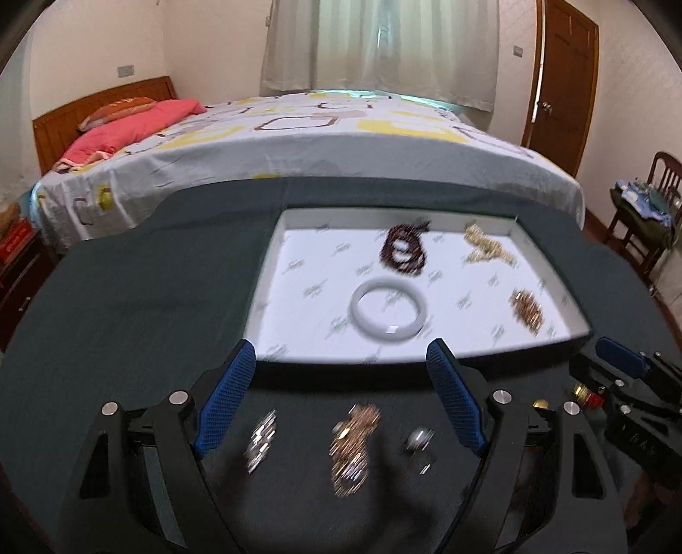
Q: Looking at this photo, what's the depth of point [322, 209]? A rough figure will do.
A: approximately 32cm
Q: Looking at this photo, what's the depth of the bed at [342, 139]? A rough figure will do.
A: approximately 49cm
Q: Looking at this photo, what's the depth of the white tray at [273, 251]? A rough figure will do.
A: approximately 27cm
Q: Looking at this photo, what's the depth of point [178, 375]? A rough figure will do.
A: approximately 18cm
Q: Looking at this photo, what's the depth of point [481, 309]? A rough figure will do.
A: approximately 24cm
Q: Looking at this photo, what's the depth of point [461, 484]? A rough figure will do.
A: approximately 12cm
